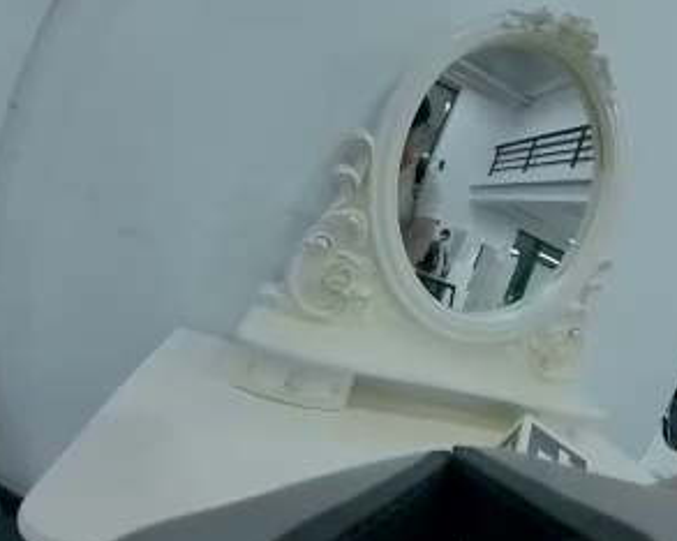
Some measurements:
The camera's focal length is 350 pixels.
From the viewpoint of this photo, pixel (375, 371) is 510 mm away.
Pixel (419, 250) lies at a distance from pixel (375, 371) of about 255 mm.
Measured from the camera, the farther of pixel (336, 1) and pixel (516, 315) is pixel (516, 315).
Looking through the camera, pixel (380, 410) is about 568 mm away.
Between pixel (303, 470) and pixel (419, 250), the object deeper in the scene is pixel (419, 250).
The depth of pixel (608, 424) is 718 mm.
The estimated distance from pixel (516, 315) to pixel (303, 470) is 508 mm.
